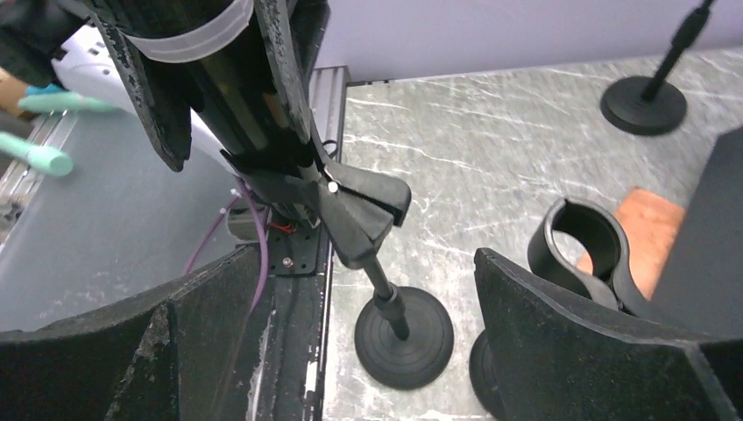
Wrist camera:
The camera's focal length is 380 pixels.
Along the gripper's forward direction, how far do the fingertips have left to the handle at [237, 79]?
About 0.026m
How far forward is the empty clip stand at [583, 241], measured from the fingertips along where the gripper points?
About 0.055m
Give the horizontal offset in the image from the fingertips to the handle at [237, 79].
Left: 0.039m
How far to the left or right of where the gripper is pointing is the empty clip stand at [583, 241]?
Right: 0.133m
